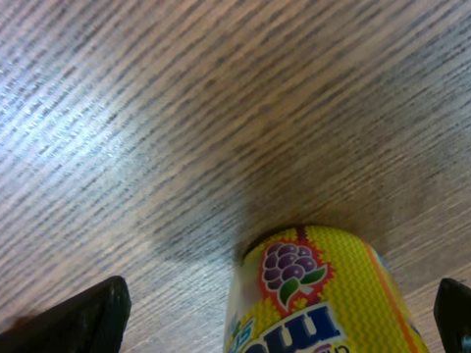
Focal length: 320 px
the can at (317,303) from gripper fingertips (inches): 0.7
